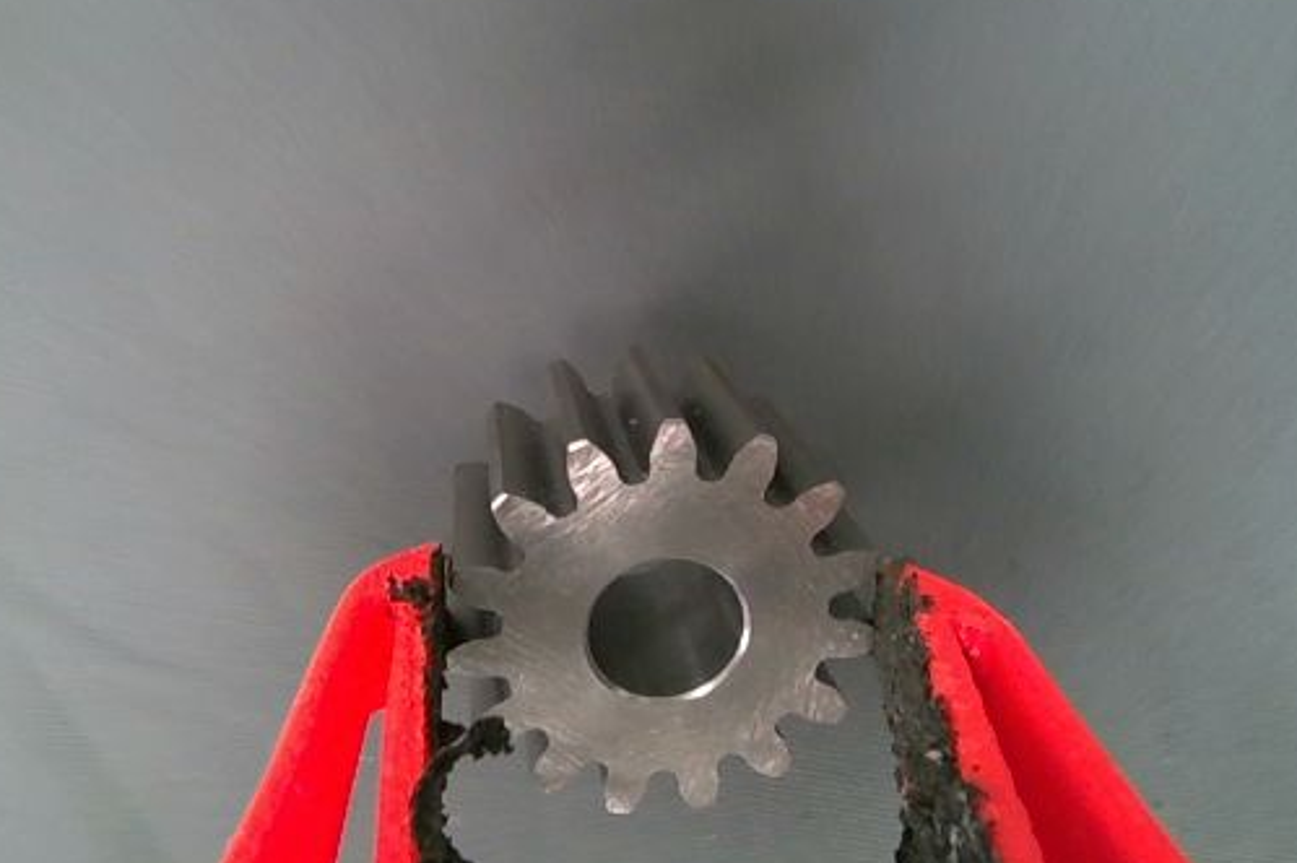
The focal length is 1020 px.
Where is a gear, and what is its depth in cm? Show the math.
Location: (664, 593)
Endpoints: (453, 578), (850, 590)
Span in the image = sqrt((850 - 453)**2 + (590 - 578)**2) = 397 px
True span ~ 3.7 cm
Depth = focal length * true span / span in the image = 1020 * 3.7 / 397 = 9.5 cm
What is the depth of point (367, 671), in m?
0.08
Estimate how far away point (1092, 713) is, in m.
0.15
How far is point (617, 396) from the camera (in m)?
0.11
